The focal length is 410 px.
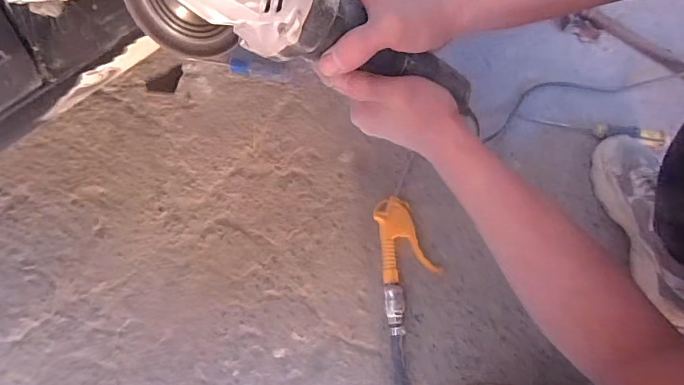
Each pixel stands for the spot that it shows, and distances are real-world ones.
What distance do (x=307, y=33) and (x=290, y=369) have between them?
0.422 m

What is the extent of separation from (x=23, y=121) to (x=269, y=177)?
1.084 feet

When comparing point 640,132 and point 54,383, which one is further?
point 640,132

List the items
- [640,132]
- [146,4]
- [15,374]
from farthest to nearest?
1. [640,132]
2. [15,374]
3. [146,4]

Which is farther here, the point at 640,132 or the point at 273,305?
the point at 640,132

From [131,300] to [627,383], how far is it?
0.543 metres

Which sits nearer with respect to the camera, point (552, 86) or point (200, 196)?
point (200, 196)

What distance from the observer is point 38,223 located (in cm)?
57.0

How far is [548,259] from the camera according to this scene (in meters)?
0.317

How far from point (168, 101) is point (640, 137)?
759 millimetres

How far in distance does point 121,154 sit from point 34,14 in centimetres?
38.6

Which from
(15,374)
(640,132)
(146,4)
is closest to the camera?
(146,4)

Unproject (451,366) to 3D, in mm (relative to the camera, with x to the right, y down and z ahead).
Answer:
(144, 230, 546)

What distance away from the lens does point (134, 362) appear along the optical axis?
51.9cm

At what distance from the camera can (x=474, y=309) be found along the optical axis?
0.582 metres

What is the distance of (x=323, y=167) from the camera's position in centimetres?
64.0

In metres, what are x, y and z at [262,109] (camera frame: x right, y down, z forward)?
(-0.130, -0.134, 0.667)

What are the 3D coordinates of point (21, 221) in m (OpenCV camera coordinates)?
(-0.449, 0.040, 0.570)

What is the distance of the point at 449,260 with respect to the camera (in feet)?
1.981

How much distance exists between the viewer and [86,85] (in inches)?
14.04

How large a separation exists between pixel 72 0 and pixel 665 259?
0.706 meters

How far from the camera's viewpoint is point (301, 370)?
52.8cm

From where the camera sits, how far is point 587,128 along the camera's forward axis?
2.269 feet
